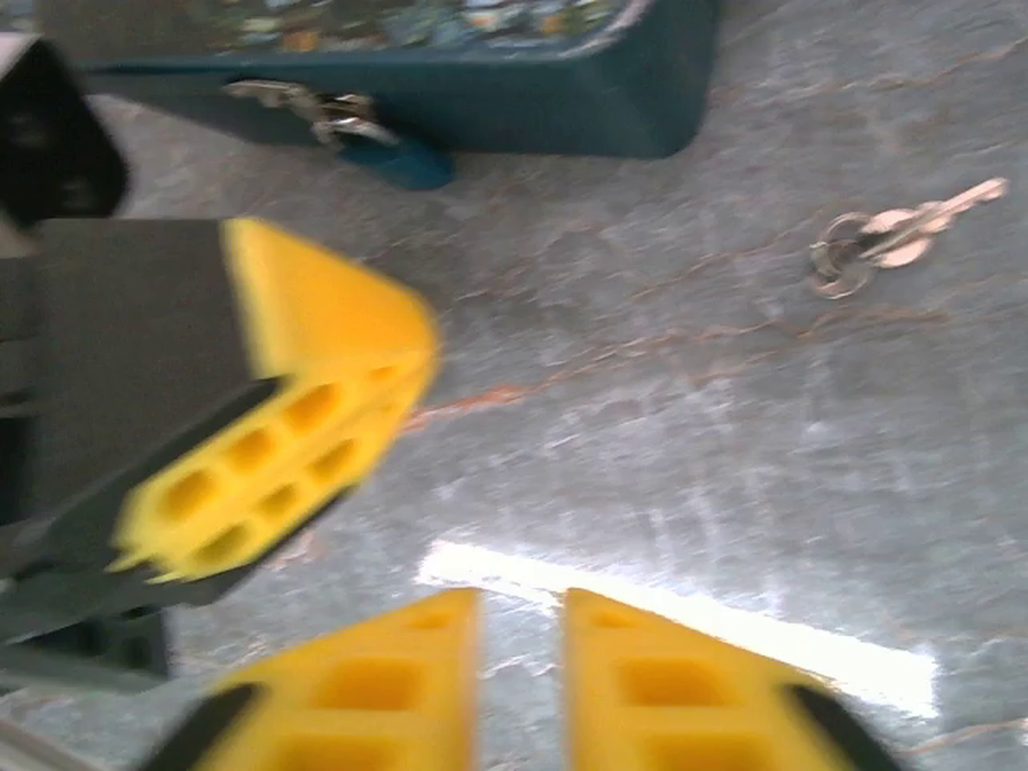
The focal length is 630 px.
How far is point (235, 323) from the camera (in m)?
0.096
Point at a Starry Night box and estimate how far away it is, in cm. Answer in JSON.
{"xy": [490, 76], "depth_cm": 11.4}
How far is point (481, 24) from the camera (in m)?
0.106
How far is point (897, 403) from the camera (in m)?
0.151
